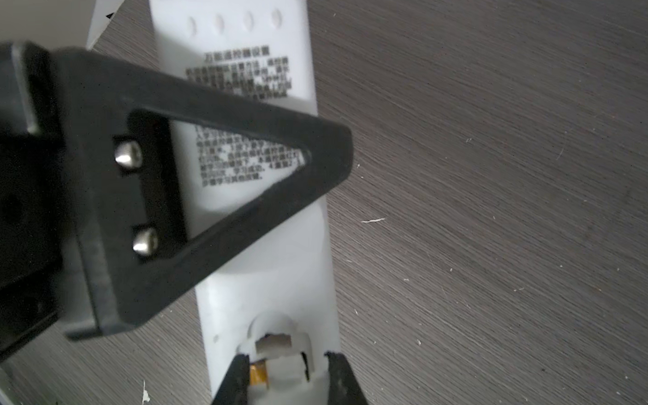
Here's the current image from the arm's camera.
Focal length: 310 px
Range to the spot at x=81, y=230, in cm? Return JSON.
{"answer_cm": 6.8}

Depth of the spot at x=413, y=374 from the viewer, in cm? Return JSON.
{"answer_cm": 30.4}

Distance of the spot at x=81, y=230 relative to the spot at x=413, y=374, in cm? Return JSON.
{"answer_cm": 30.9}

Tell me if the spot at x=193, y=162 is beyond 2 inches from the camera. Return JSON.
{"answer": true}

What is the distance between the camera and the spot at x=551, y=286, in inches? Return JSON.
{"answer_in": 12.2}

